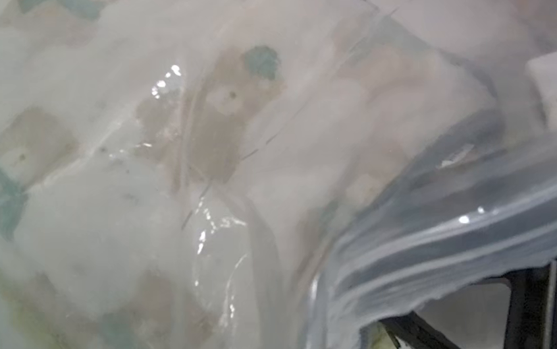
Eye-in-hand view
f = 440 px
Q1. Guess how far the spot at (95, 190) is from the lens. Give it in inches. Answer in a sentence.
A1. The camera sees the spot at (95, 190) at a depth of 8.9 in.

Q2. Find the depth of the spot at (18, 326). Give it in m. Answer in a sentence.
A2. From where the picture was taken, the spot at (18, 326) is about 0.228 m away.

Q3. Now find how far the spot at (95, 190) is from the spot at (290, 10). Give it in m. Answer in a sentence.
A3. Going straight from the spot at (290, 10) to the spot at (95, 190) covers 0.140 m.

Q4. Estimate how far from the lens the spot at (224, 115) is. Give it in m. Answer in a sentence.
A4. From the viewpoint of this photo, the spot at (224, 115) is 0.226 m away.

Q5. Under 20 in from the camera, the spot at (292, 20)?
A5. yes

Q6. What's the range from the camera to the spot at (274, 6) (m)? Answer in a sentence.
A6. The estimated depth of the spot at (274, 6) from the camera is 0.251 m.

